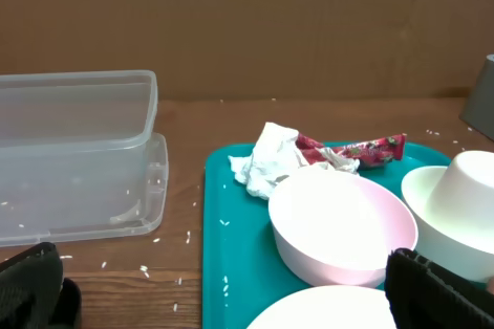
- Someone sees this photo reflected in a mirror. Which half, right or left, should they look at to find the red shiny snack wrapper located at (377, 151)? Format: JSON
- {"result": "left"}
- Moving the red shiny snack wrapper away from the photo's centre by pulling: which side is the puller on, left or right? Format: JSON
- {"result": "right"}
